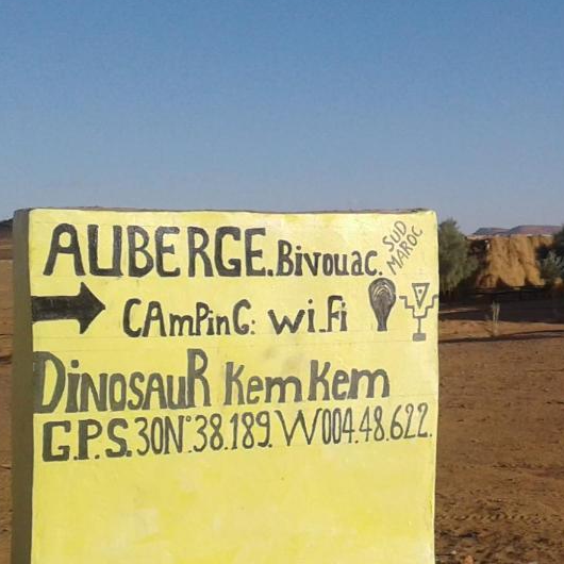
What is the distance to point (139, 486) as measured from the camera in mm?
5874

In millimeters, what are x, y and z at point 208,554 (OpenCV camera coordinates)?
(-410, 1518, 6022)

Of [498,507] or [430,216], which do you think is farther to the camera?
[498,507]

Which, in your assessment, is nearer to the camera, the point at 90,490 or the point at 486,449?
the point at 90,490

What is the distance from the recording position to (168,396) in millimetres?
5954

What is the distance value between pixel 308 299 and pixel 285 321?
197 mm

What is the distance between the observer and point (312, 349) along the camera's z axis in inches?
250

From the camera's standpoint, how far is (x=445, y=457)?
1206 cm

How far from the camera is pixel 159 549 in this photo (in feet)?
19.3

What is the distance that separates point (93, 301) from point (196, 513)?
1299 mm

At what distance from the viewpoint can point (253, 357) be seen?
6186mm

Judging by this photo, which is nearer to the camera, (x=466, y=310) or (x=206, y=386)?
(x=206, y=386)

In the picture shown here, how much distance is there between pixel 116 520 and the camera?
581 cm

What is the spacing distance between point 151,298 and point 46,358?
640mm

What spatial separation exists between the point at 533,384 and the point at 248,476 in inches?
497

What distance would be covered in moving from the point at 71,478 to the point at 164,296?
3.53 feet

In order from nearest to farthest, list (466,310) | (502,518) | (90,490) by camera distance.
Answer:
(90,490)
(502,518)
(466,310)

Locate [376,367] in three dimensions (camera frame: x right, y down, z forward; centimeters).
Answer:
(57, 52, 653)

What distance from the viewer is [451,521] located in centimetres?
909

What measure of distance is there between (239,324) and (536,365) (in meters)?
15.4

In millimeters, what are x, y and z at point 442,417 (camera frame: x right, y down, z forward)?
(2244, 1904, 15021)

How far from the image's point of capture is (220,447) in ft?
19.9

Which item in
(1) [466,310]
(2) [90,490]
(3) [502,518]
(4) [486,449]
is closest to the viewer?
(2) [90,490]
